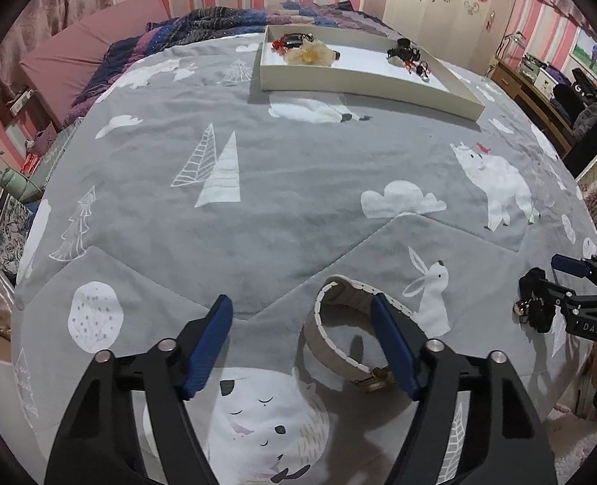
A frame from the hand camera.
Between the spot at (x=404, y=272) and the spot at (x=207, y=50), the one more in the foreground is the spot at (x=404, y=272).
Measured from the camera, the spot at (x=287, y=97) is 234 mm away.
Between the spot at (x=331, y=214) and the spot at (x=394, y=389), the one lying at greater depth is the spot at (x=331, y=214).
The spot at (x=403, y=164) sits 198 mm from the camera.
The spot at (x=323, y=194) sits 176 mm from the camera.
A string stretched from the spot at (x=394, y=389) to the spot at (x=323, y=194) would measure 144 mm.
